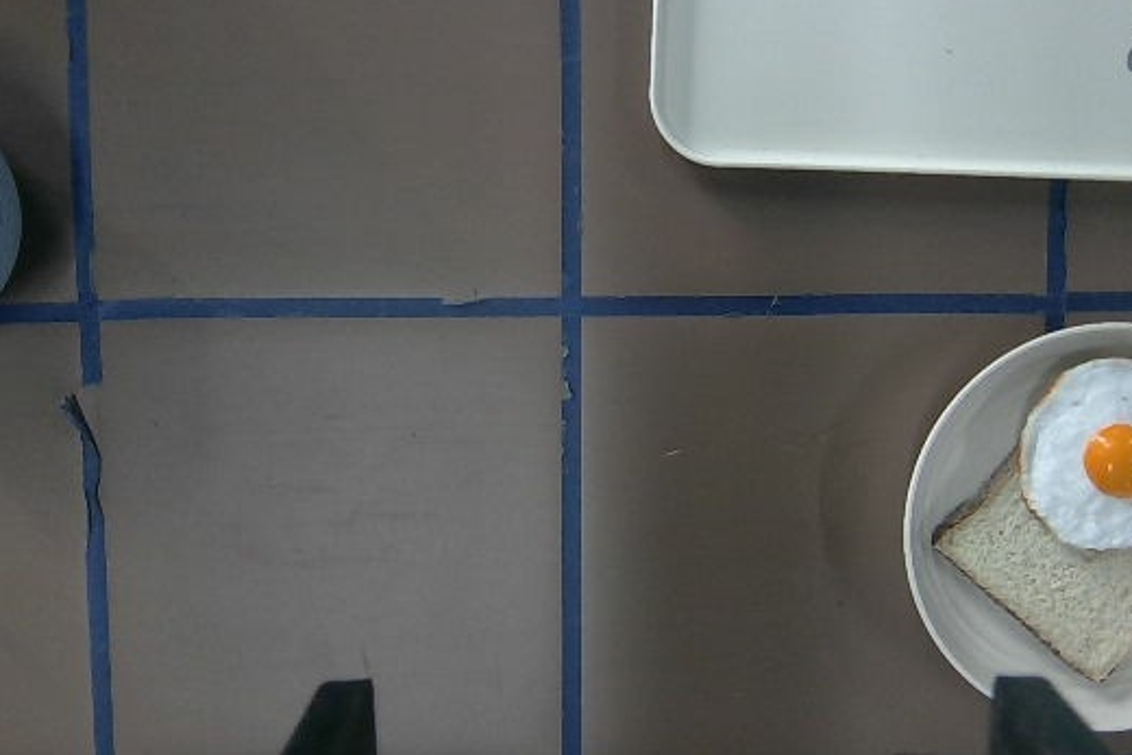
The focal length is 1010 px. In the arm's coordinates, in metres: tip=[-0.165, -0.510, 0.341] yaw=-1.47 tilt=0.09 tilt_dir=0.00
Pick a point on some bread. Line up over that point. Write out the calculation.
Bread: at (1091, 601)
Going straight down, the gripper lands at: (621, 439)
Error right in the image ≈ 0.228 m
Error up in the image ≈ -0.082 m
Image right, in the arm's axes = (cos(yaw), sin(yaw)) = (cos(-1.47), sin(-1.47)) = (0.101, -0.995)
Image up, in the arm's axes = (-sin(yaw), cos(yaw)) = (0.995, 0.101)
Move = error right * image right + error up * image up = 0.228 * (0.101, -0.995) + (-0.082) * (0.995, 0.101) = (-0.059, -0.235) m
New position = tip + move = (-0.165, -0.510) + (-0.059, -0.235) = (-0.224, -0.745) m
Length of the move = sqrt((-0.059)^2 + (-0.235)^2) = 0.242 m
Lined up to begin with (within 0.02 m)? 0.242 >= 0.02, so no
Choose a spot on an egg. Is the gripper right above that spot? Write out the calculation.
Egg: at (1115, 447)
Going straight down, the gripper lands at: (621, 439)
Error right in the image ≈ 0.232 m
Error up in the image ≈ -0.004 m
Image right, in the arm's axes = (cos(yaw), sin(yaw)) = (cos(-1.47), sin(-1.47)) = (0.101, -0.995)
Image up, in the arm's axes = (-sin(yaw), cos(yaw)) = (0.995, 0.101)
Move = error right * image right + error up * image up = 0.232 * (0.101, -0.995) + (-0.004) * (0.995, 0.101) = (0.019, -0.231) m
New position = tip + move = (-0.165, -0.510) + (0.019, -0.231) = (-0.146, -0.741) m
Length of the move = sqrt(0.019^2 + (-0.231)^2) = 0.232 m
Lined up (within 0.02 m)? 0.232 >= 0.02, so no
